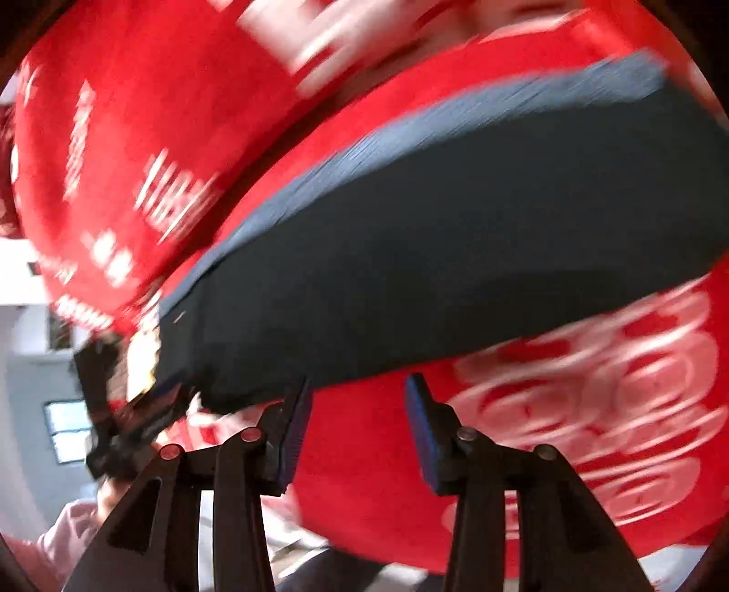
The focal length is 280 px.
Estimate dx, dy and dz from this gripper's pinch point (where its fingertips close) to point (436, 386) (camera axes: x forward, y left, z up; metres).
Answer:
(0.050, -0.052, -0.014)

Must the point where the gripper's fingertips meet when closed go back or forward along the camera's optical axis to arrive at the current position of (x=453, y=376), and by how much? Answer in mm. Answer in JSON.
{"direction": "forward", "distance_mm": 43}

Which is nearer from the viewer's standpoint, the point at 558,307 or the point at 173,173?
the point at 558,307

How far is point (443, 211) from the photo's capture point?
172 millimetres

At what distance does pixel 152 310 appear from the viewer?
0.652 meters

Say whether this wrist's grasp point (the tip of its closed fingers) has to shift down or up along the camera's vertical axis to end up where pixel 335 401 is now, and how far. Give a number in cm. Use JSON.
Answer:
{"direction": "down", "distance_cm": 4.1}

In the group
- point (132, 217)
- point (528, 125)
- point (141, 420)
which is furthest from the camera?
point (132, 217)

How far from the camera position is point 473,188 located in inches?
6.29

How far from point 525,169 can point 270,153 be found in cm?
30.5

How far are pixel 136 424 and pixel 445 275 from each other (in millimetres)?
281

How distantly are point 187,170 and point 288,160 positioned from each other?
139 millimetres

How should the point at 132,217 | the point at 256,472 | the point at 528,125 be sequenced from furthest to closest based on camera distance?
the point at 132,217, the point at 528,125, the point at 256,472

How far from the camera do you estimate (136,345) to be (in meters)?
0.777

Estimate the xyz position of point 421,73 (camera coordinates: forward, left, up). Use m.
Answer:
(0.193, -0.061, 0.229)

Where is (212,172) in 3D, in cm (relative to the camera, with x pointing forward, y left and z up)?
(29.4, 18.7, 17.7)

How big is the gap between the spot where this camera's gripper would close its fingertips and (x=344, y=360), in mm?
94

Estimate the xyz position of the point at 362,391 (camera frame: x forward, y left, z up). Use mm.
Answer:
(215, -4, -63)

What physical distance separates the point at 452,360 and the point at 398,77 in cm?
27.1

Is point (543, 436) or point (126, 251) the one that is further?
point (126, 251)

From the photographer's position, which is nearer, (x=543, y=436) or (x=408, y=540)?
(x=543, y=436)

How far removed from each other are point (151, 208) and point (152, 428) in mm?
342

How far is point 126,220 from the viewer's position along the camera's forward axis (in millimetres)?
358

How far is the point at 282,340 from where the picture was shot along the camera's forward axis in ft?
0.863

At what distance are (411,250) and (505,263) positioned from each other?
65 millimetres

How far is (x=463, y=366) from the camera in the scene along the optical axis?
0.168 m

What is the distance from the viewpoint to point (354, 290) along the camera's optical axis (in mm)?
214

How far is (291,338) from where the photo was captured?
10.06 inches
